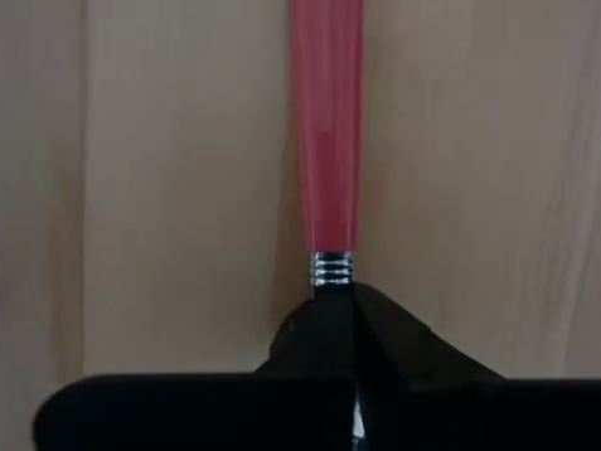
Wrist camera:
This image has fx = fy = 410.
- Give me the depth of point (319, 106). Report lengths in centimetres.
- 9.6cm
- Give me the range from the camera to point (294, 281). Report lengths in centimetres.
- 10.8cm
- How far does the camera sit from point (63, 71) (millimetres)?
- 95mm
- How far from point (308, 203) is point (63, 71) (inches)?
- 2.5in
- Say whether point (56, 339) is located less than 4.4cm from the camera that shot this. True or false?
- False
